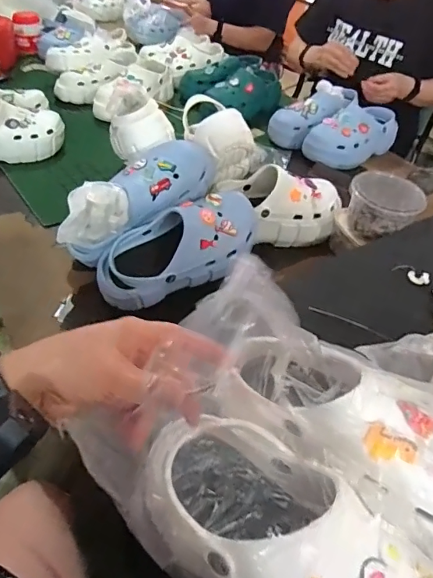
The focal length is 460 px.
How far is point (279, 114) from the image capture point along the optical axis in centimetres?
108.9

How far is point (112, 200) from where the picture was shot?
64.2 cm

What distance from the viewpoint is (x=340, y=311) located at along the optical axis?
63.8cm

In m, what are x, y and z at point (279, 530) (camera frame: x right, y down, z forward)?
(0.038, 0.151, 0.327)

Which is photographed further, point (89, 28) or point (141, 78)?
point (89, 28)

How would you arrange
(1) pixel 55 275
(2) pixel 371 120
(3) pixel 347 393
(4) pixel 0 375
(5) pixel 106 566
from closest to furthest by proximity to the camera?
(4) pixel 0 375
(3) pixel 347 393
(5) pixel 106 566
(1) pixel 55 275
(2) pixel 371 120

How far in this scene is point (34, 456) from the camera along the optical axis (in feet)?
2.14

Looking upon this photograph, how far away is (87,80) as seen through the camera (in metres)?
1.12

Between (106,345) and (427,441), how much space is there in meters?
0.23

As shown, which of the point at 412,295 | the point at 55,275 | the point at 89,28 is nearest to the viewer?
the point at 412,295

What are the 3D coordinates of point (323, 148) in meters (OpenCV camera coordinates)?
(0.240, -0.320, 1.047)

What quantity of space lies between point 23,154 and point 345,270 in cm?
67.6

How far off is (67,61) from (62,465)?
3.288 feet

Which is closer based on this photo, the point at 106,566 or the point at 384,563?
the point at 384,563

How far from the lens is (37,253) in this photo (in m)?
0.84

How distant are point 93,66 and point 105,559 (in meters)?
1.07

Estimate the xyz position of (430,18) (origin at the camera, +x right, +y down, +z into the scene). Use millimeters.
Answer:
(542, -689, 1159)

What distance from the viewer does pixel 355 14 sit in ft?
4.13

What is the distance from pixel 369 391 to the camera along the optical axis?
1.183ft

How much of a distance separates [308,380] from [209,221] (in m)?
0.34

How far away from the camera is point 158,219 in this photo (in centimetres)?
67.2

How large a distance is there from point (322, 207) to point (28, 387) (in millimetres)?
641

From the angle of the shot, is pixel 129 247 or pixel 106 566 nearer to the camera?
pixel 106 566
